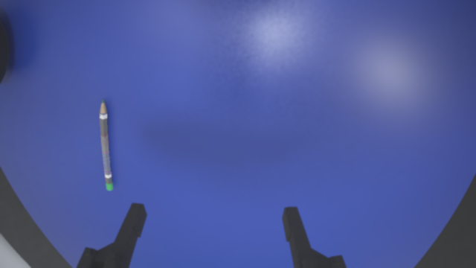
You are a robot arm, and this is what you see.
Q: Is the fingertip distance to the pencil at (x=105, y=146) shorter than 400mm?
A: Yes
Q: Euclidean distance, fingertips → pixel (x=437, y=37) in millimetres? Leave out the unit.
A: 250
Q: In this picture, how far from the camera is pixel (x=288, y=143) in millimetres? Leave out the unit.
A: 227
